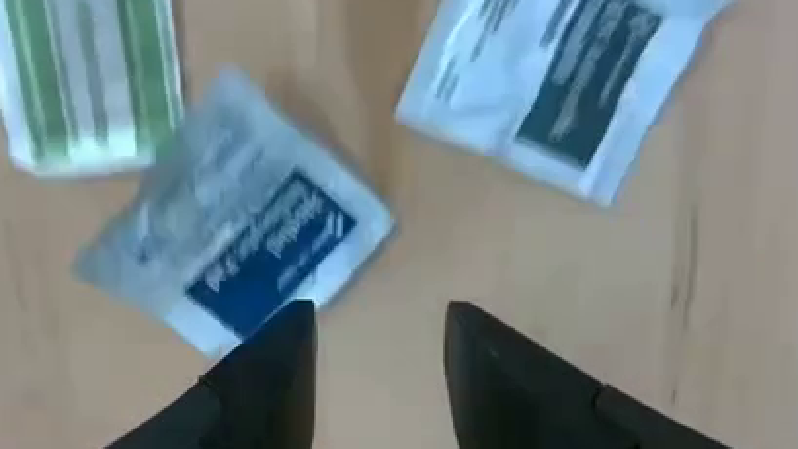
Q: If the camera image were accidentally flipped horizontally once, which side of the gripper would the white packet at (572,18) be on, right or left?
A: left
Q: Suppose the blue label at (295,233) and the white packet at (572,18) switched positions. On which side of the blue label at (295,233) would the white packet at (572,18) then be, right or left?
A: left
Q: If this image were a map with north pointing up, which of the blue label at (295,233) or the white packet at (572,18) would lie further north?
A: the white packet
